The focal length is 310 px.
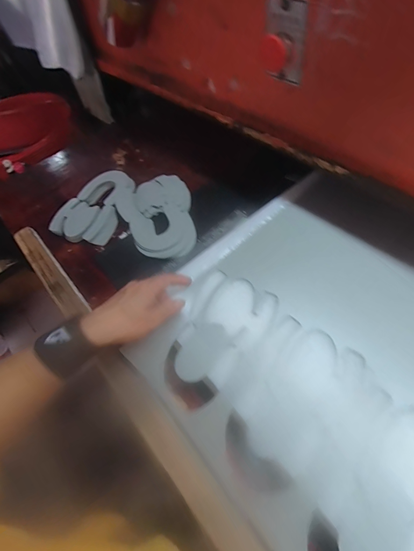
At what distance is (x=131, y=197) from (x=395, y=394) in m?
0.529

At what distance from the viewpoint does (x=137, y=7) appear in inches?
19.39

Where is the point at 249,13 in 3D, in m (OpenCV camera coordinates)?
(0.056, -0.346, 0.408)

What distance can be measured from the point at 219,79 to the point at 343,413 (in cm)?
52.1

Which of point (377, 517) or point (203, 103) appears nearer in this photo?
point (377, 517)

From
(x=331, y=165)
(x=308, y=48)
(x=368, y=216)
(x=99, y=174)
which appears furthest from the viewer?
(x=99, y=174)

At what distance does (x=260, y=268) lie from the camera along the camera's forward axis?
0.436 m

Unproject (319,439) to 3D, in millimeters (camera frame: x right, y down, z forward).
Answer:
(112, 163, 308)

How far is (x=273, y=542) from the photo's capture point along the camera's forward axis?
27.7 cm

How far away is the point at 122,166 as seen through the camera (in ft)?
2.298

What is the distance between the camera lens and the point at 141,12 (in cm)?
50.7

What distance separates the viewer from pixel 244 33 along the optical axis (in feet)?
1.408

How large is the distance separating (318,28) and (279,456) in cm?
45.9

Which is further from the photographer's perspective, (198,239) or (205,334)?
(198,239)

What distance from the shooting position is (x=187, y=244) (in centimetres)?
52.1

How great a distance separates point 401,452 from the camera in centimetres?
29.3

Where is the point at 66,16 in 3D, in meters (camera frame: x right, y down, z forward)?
(-0.308, -0.567, 0.677)

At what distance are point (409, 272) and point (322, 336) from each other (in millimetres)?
249

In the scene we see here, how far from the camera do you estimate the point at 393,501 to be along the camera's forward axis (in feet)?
0.902

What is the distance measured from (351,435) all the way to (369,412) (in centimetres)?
3.1

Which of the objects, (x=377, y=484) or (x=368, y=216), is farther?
(x=368, y=216)

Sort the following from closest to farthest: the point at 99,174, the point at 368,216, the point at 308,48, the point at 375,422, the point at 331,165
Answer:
the point at 375,422, the point at 308,48, the point at 331,165, the point at 368,216, the point at 99,174

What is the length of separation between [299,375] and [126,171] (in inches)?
22.41
